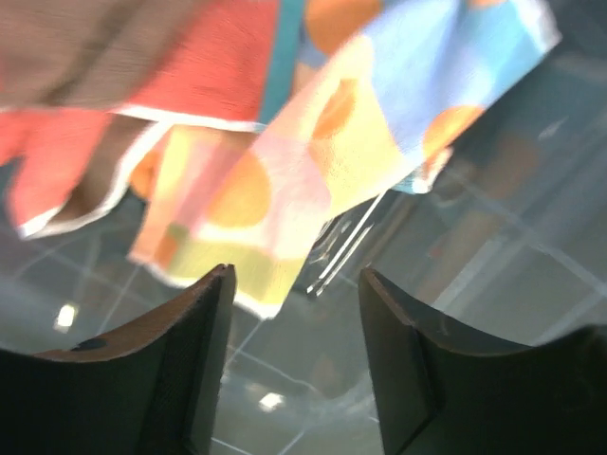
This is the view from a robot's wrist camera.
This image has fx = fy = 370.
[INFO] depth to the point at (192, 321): 0.095 m
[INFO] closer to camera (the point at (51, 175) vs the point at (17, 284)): the point at (51, 175)
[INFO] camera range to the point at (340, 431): 0.361 m
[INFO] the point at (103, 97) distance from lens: 0.189 m
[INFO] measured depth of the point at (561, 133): 0.252 m
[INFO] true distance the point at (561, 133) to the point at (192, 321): 0.273 m
